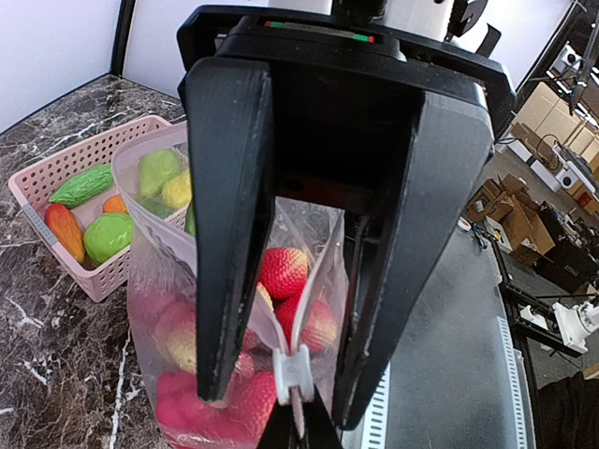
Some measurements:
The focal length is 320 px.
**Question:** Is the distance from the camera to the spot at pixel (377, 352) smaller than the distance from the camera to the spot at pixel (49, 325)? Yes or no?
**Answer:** yes

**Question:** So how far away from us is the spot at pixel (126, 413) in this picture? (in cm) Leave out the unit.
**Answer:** 27.9

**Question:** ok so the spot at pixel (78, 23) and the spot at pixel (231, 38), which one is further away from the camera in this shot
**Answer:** spot at pixel (78, 23)

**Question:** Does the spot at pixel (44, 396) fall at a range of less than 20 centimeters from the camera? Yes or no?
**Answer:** no

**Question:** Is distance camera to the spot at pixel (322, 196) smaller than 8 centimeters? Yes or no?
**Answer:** no

